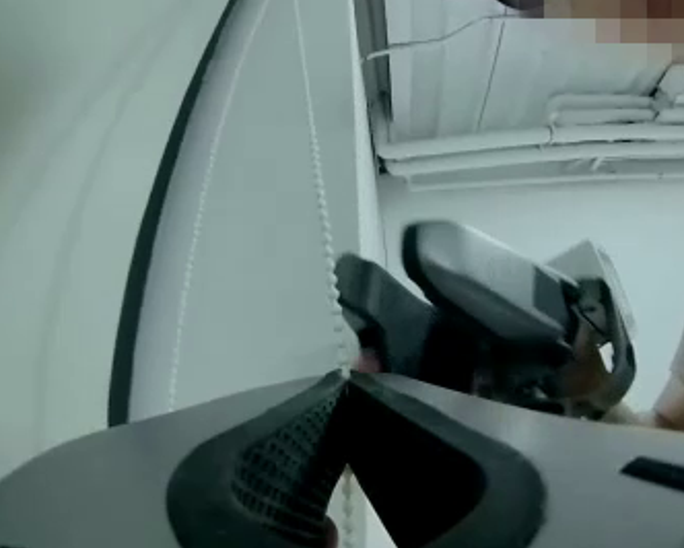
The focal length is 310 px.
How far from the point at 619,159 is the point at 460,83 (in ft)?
4.490

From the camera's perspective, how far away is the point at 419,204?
197.1 cm

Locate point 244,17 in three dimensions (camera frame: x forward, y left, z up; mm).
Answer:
(442, 184, 464)

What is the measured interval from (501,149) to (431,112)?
1.735ft

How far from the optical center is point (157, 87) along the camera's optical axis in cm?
30.8

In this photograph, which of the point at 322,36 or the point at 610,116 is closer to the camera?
the point at 322,36

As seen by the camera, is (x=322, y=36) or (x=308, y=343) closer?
(x=308, y=343)

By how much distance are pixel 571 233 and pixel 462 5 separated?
1546 mm

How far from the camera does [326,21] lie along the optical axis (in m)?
0.392

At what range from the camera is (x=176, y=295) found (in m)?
0.298

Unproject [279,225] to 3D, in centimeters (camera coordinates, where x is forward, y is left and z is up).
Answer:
(29.9, 6.2, 4.7)

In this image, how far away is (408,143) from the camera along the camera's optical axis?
1564 mm

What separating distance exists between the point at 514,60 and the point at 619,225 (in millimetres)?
1349

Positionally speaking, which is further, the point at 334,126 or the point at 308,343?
the point at 334,126

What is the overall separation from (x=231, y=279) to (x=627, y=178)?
275.9 cm

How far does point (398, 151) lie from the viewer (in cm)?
156.5

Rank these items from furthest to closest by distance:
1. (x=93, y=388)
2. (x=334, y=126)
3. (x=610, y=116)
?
(x=610, y=116) > (x=334, y=126) > (x=93, y=388)

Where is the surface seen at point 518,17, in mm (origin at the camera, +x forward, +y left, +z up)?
(1092, -880, 1230)

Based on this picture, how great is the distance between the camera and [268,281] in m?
0.284

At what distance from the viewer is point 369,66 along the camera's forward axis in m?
1.462

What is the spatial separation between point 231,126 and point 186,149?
0.222 ft

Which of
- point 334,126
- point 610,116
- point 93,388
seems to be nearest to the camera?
point 93,388

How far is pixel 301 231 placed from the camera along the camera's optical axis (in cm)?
29.2
